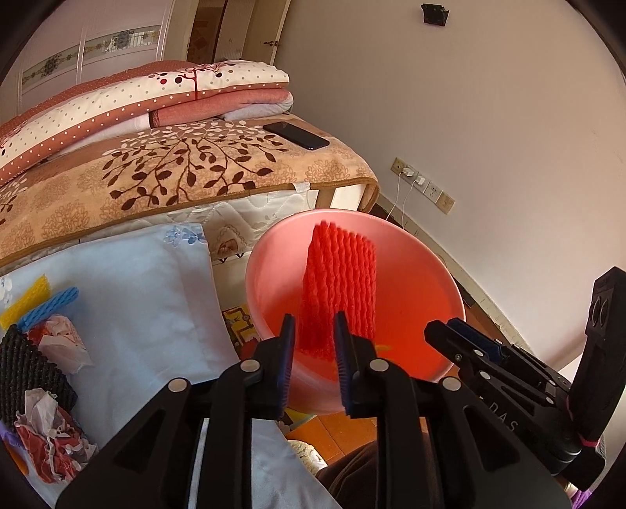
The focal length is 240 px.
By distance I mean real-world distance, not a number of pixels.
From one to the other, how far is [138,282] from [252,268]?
0.119 meters

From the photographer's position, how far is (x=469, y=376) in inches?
3.98

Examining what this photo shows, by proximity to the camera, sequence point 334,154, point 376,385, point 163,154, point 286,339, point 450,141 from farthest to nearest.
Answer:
point 450,141 → point 334,154 → point 163,154 → point 286,339 → point 376,385

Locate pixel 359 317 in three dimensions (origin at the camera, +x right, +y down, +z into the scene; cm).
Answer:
(3.1, 4.0, 15.8)

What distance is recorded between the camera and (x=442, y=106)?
90.9cm

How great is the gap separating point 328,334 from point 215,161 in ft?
1.141

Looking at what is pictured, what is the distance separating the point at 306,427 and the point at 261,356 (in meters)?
0.584

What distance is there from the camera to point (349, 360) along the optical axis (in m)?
0.084

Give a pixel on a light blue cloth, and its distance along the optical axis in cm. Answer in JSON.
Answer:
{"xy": [136, 294], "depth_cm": 18.0}

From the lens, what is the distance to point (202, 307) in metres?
0.198

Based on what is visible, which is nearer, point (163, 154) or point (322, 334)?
point (322, 334)

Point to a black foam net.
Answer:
(27, 368)

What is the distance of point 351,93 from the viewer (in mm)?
1334

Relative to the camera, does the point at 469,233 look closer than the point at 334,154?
No

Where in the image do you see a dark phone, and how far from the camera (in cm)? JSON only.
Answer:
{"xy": [295, 135], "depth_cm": 48.9}

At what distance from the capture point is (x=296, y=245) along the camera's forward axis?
0.275 meters

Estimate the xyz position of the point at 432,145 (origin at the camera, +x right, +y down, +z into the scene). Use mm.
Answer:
(612, -583, 1040)

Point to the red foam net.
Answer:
(339,285)

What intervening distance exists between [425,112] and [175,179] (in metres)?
1.231

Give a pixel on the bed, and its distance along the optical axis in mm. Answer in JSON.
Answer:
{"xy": [195, 172], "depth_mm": 336}

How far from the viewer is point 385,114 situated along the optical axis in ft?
3.936

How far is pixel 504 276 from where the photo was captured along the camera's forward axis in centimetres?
90.9
